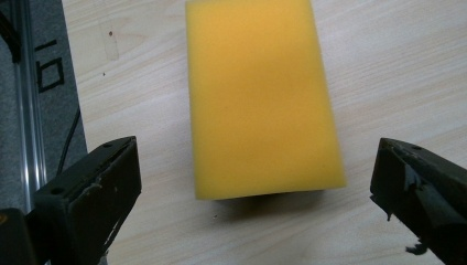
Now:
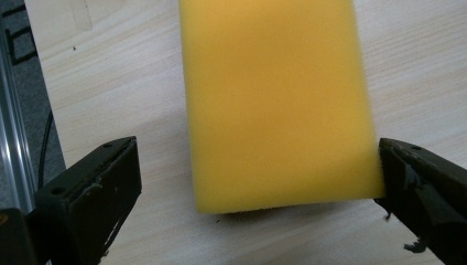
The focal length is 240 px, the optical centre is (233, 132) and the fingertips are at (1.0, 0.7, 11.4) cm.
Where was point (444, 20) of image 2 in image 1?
[402, 50]
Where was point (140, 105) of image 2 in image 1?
[154, 119]
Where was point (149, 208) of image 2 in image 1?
[157, 204]
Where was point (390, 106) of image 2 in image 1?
[361, 119]
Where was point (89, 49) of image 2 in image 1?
[116, 74]
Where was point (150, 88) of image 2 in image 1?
[162, 105]
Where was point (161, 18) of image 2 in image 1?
[173, 50]
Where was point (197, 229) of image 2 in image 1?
[197, 223]
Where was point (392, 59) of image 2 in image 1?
[361, 80]
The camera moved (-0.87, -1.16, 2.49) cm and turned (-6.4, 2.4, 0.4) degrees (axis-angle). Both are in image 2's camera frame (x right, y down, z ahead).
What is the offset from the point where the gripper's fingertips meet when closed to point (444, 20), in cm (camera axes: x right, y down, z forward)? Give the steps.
Match in image 1: (402, 50)
Lens distortion: small
With the camera's turn undone = (402, 50) rotated by (6.4, -2.4, -0.4) degrees = (394, 20)
Parallax in x = 394 - 444 = -50 px
Pixels from centre = 394 - 233 = 161 px
Depth = (focal length × move right - pixels from centre × move ahead) / parallax = (240 × (-0.87) - 161 × 2.49) / (-50) = (-208.8 - 400.89) / (-50) = -609.69 / (-50) = 12.2 cm
Right of the camera = (x - centre x) × depth / focal length = (444 - 233) × 12.2 / 240 = 10.7 cm
Down from the camera = (y - centre y) × depth / focal length = (20 - 132) × 12.2 / 240 = -5.7 cm
Offset = (right, down, depth) - fingertips = (10.7, -5.7, 12.2) - (1.0, 0.7, 11.4) = (9.7, -6.4, 0.8) cm
Is that point where the fingertips would close? no
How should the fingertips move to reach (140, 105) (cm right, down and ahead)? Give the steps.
Match in image 1: (154, 119)
Lens distortion: small
With the camera's turn undone = (154, 119) rotated by (6.4, -2.4, -0.4) degrees = (141, 92)
Parallax in y = 92 - 105 = -13 px
Pixels from centre = 92 - 132 = -40 px
Depth = (focal length × move down - pixels from centre × move ahead) / parallax = (240 × (-1.16) - (-40) × 2.49) / (-13) = (-278.4 - (-99.6)) / (-13) = -178.8 / (-13) = 13.8 cm
Right of the camera = (x - centre x) × depth / focal length = (140 - 233) × 13.8 / 240 = -5.3 cm
Down from the camera = (y - centre y) × depth / focal length = (105 - 132) × 13.8 / 240 = -1.6 cm
Offset = (right, down, depth) - fingertips = (-5.3, -1.6, 13.8) - (1.0, 0.7, 11.4) = (-6.3, -2.3, 2.4) cm
Is that point where the fingertips would close? no
